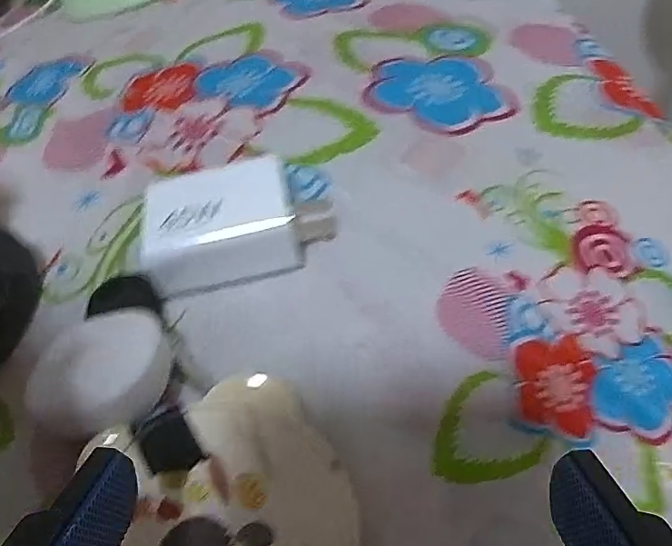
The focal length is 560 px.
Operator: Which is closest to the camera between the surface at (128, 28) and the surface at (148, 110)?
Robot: the surface at (148, 110)
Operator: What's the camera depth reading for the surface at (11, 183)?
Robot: 27.7 centimetres
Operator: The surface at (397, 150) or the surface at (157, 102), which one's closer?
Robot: the surface at (397, 150)
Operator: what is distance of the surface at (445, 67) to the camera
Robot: 30.3 centimetres
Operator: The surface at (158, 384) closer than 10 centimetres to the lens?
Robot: no
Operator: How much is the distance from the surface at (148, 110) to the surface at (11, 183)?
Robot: 9.0 centimetres
